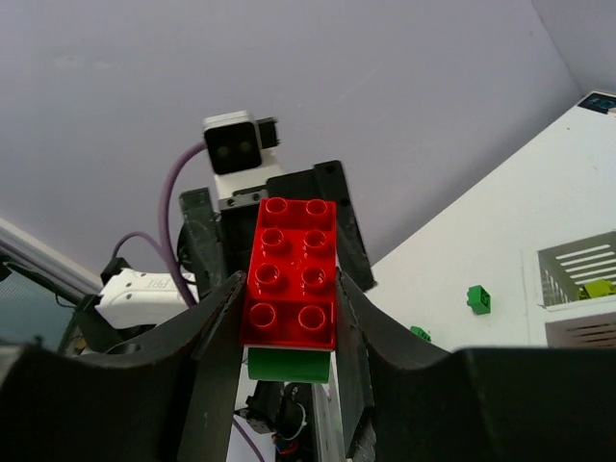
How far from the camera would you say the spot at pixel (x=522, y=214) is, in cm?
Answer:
64.4 centimetres
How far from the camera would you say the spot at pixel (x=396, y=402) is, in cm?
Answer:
5.2 centimetres
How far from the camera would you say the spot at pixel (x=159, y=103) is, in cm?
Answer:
70.1 centimetres
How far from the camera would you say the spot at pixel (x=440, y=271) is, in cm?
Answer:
70.0 centimetres
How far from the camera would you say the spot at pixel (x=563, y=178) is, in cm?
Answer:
62.7 centimetres
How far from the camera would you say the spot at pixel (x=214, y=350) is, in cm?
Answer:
8.9 centimetres
